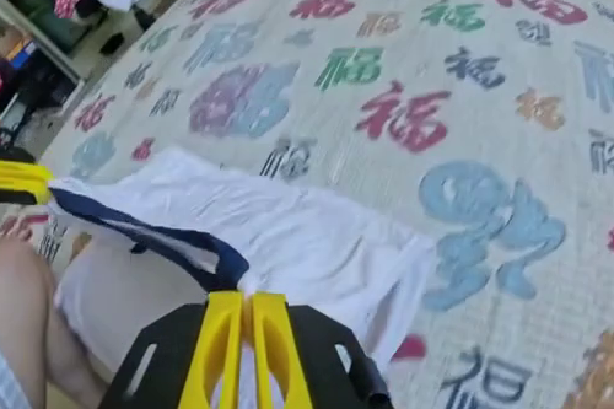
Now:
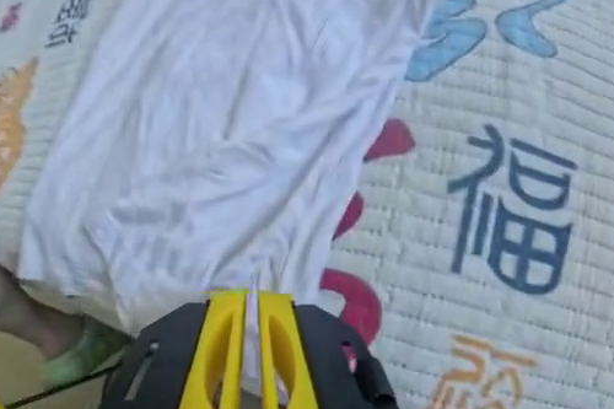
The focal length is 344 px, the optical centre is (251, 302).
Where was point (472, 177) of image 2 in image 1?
[458, 380]
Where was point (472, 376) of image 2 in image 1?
out of view
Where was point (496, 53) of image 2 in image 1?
[491, 296]
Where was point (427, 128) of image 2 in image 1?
[436, 344]
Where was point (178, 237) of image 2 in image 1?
hidden
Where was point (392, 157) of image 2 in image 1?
[411, 360]
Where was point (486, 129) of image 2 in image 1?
[474, 349]
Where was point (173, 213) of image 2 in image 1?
hidden
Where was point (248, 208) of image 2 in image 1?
hidden
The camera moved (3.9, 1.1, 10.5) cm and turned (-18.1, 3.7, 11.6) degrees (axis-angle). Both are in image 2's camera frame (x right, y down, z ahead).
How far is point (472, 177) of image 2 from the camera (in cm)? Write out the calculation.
In image 1: (458, 380)
Lens distortion: too large to triangulate
Depth by eye ≈ 13.4 cm
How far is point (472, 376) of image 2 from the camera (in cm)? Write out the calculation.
In image 1: out of view, so can't triangulate
Depth by eye ≈ 14.0 cm
